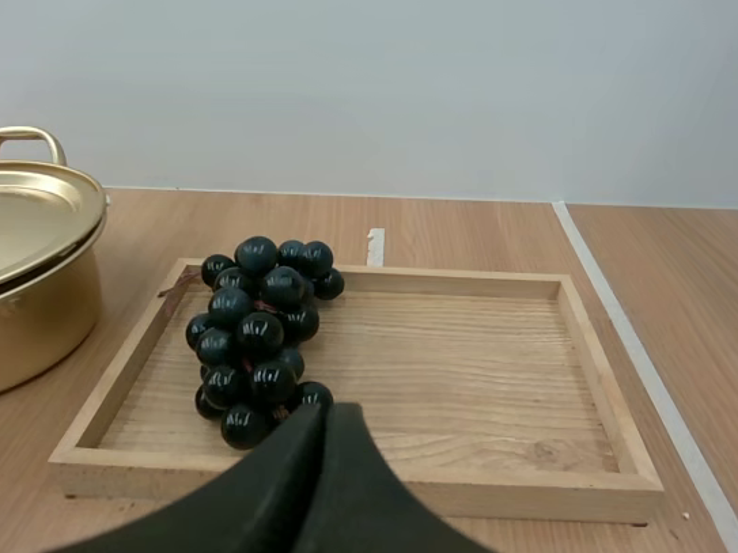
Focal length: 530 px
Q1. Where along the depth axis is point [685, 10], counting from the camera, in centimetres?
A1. 38.6 centimetres.

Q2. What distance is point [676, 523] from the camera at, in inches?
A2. I'd say 8.9 inches.

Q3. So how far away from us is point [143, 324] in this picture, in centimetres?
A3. Roughly 30.0 centimetres from the viewpoint.

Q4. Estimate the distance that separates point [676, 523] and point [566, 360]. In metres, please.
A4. I get 0.099 metres.

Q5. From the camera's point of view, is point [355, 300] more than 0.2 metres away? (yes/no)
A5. yes

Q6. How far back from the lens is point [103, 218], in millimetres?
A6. Its depth is about 303 millimetres.

